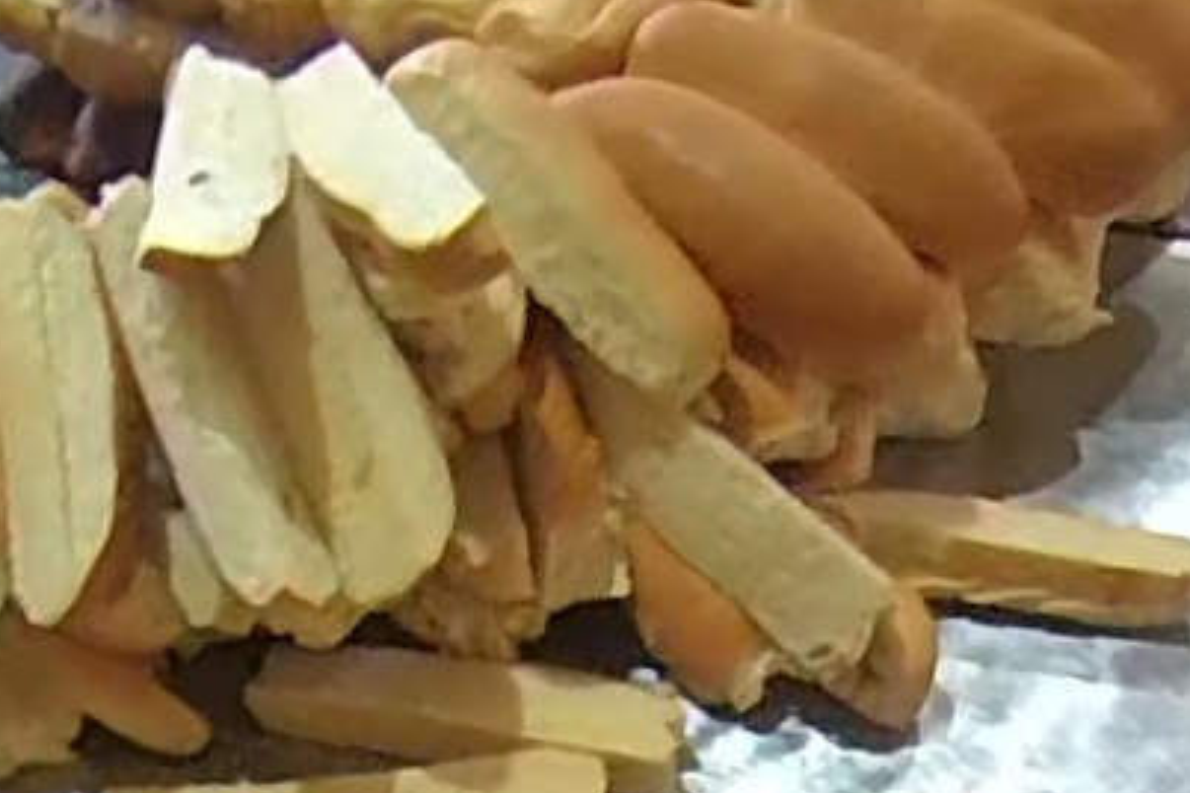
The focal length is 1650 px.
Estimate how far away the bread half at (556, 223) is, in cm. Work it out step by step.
Opposite edges: (421, 47), (704, 390)
Actual span ≈ 14.7 cm
Span in pixels = sqrt((704 - 421)^2 + (390 - 47)^2) = 445 px
Depth = focal length * actual span / span in pixels = 1650 * 14.7 / 445 = 54.5 cm
